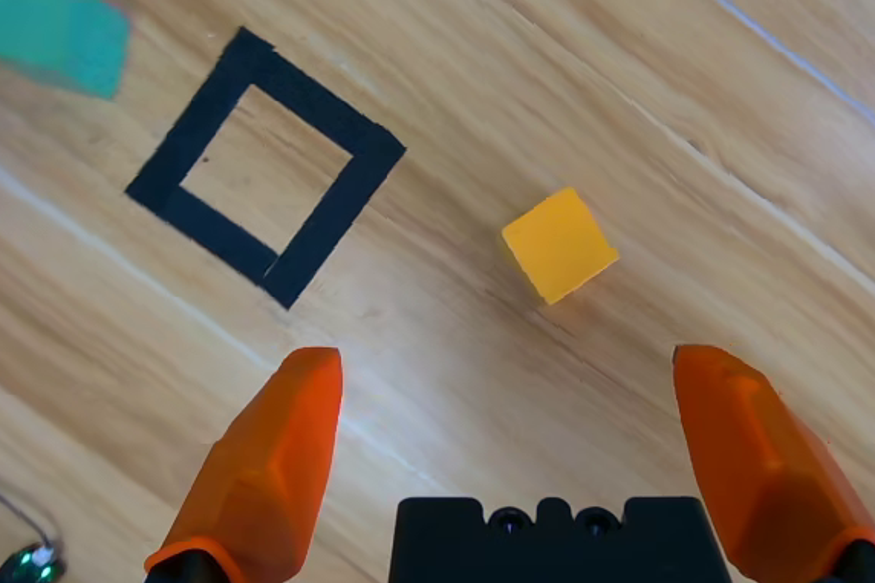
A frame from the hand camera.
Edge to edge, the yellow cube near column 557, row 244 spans 39 mm.
